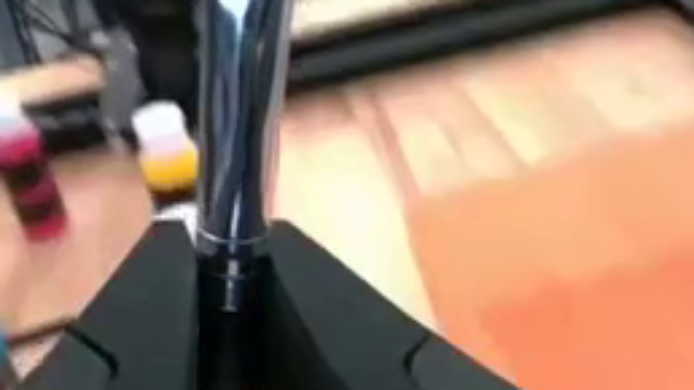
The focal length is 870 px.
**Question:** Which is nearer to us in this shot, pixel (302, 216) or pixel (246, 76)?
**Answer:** Pixel (246, 76).

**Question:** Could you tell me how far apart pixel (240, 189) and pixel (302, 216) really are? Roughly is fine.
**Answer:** 0.46 m.

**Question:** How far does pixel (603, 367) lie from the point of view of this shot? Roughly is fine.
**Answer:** 0.43 m.

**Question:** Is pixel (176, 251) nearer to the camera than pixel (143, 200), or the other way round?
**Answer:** Pixel (176, 251).

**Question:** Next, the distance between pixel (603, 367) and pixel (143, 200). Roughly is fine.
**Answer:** 0.31 m.

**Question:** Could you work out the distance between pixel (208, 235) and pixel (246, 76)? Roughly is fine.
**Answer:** 0.02 m.

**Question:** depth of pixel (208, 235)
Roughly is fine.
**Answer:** 0.09 m.

